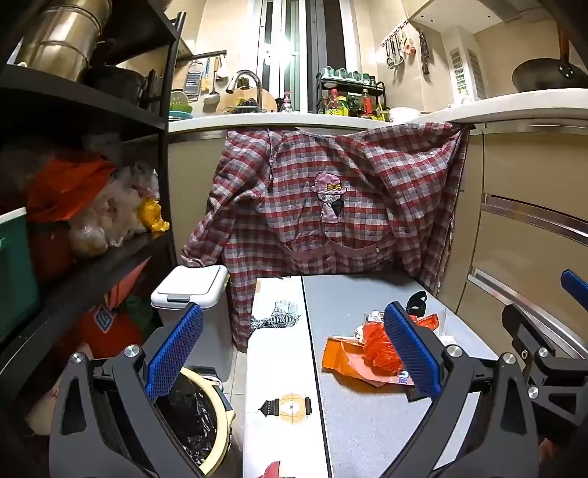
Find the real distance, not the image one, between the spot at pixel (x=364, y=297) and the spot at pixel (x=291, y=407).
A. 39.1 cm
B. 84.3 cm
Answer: A
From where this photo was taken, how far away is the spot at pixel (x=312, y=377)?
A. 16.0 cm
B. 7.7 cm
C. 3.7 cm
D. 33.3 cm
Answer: D
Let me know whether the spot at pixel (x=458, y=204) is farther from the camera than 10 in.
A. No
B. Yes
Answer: B
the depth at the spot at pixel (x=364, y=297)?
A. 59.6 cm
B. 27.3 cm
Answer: A
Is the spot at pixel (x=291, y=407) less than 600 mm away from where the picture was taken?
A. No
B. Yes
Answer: B
